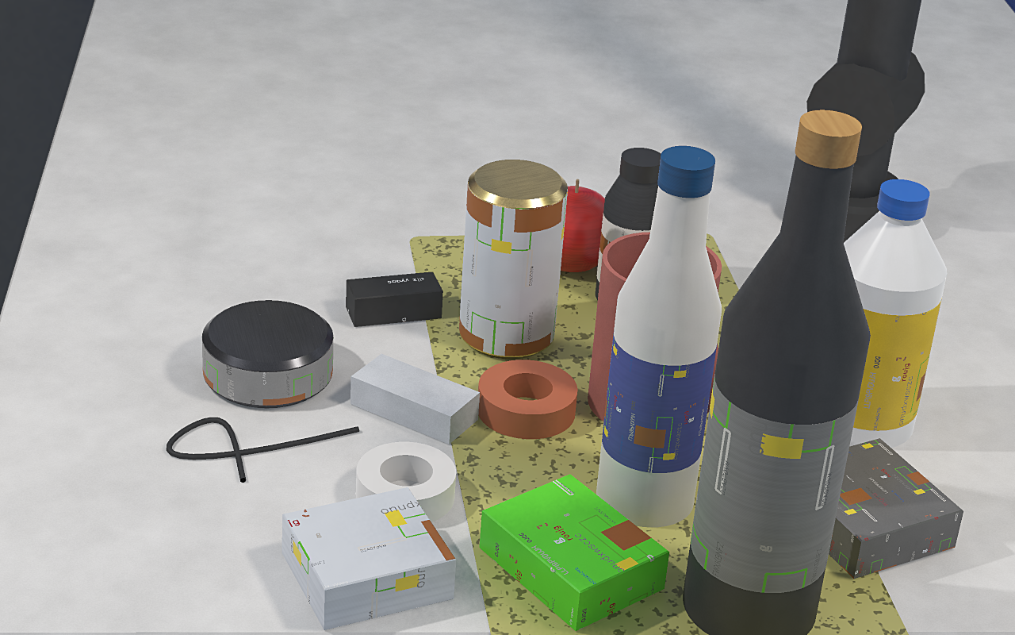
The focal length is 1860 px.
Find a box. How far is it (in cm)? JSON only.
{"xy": [573, 551], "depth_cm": 104.5}
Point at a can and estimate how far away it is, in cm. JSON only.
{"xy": [512, 258], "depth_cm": 122.1}
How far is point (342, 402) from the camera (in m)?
1.210
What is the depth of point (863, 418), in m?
1.190
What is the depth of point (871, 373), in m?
1.173
